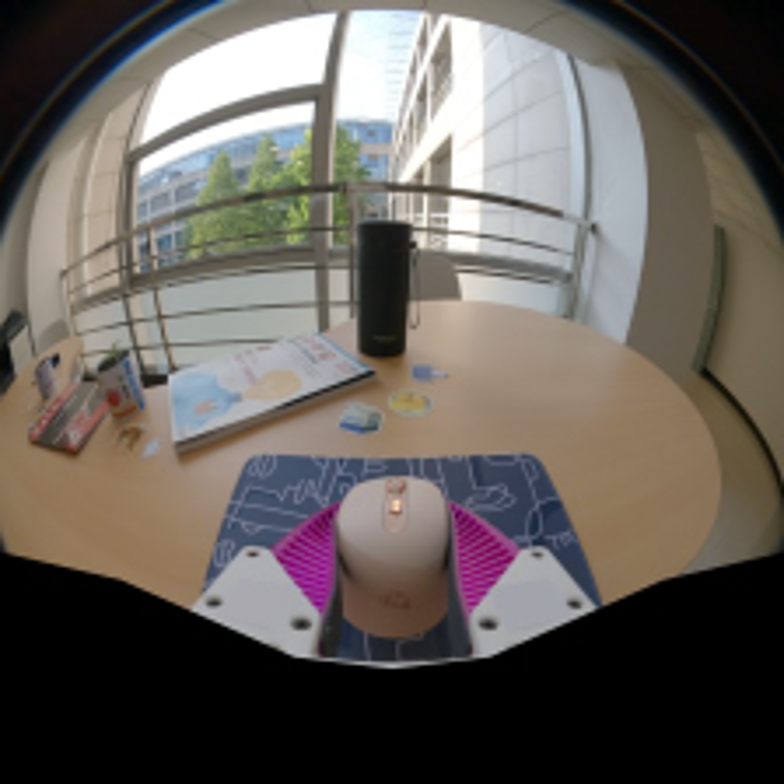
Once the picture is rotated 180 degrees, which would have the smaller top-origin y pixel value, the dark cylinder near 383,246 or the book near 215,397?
The book.
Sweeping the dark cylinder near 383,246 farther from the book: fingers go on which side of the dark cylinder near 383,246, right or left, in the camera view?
Left.
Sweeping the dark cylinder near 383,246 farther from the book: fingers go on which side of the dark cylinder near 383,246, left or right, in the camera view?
Left.
